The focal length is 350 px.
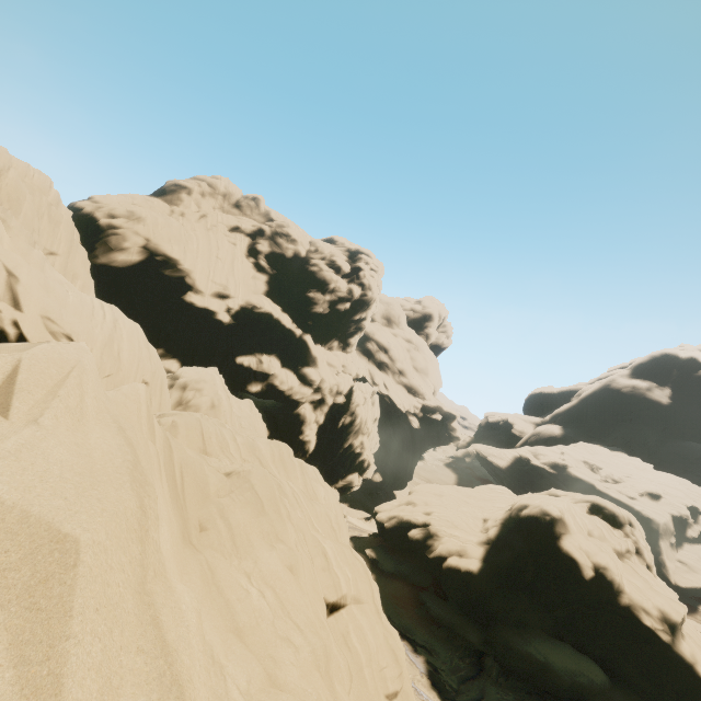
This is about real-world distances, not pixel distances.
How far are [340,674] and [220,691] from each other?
4410 mm

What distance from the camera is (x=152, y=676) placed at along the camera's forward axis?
153 cm

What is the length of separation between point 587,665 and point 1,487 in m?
35.1

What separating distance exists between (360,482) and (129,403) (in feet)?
152

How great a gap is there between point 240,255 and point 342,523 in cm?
3506

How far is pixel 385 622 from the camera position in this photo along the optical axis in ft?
44.1

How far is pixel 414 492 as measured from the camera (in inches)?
1673

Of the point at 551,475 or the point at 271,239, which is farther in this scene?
the point at 551,475

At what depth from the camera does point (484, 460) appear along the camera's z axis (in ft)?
241

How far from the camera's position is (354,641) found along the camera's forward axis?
458 inches

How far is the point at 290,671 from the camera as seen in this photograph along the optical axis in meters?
5.09

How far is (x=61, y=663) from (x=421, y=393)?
69095 mm

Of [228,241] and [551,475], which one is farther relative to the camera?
[551,475]

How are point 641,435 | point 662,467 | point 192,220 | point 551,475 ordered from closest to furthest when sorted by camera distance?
point 192,220 < point 551,475 < point 662,467 < point 641,435

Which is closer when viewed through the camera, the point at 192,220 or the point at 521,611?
the point at 521,611

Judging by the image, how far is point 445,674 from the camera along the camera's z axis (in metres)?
22.6

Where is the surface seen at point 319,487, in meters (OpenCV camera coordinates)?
(-1.57, 6.90, 17.59)

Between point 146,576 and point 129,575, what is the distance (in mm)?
189

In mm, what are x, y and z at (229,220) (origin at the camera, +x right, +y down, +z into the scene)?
(-16240, -17416, 47031)

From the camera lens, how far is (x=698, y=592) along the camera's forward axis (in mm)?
44500

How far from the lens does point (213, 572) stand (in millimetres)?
6207

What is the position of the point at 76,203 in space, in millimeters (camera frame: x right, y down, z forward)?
(-28255, -15171, 36094)

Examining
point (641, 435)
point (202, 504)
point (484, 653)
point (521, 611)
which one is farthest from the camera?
point (641, 435)
